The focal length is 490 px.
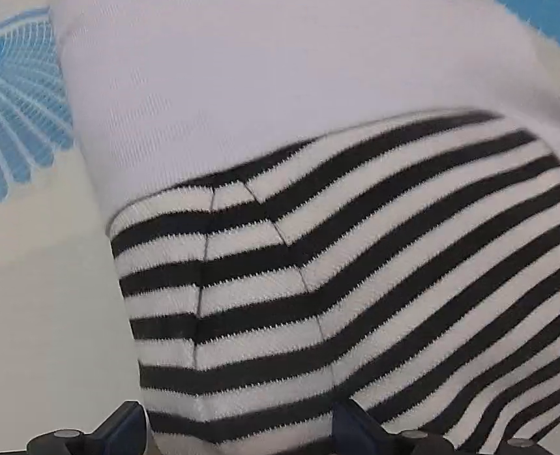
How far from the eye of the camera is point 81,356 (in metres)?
0.175

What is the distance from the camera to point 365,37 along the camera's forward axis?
0.640 ft

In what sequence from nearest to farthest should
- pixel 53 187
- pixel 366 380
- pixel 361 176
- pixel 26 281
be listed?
pixel 366 380
pixel 361 176
pixel 26 281
pixel 53 187

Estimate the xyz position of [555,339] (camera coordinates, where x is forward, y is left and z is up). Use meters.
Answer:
(0.156, -0.104, -0.038)

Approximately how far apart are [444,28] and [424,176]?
99 mm

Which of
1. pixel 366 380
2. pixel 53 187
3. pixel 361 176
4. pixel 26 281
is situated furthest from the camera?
pixel 53 187

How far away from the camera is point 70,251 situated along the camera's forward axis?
0.200 m

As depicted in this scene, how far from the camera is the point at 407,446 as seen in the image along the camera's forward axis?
9.5 centimetres

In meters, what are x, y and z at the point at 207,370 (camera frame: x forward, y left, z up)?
(0.129, 0.020, -0.040)

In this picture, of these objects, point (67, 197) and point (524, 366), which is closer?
point (524, 366)

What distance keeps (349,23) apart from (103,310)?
0.161m

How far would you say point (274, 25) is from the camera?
0.619ft

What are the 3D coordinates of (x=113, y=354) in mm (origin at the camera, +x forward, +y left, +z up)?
(179, 66, -49)

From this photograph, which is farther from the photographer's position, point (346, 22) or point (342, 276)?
point (346, 22)

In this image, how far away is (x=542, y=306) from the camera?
0.157m

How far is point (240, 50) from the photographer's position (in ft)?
0.585

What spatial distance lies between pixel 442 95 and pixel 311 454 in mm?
145

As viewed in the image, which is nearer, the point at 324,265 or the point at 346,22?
the point at 324,265

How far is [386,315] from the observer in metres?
0.142

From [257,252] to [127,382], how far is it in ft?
0.263

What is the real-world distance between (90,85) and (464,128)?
147 mm

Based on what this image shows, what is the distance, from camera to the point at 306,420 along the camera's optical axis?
0.129 meters

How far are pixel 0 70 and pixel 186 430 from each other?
0.865ft
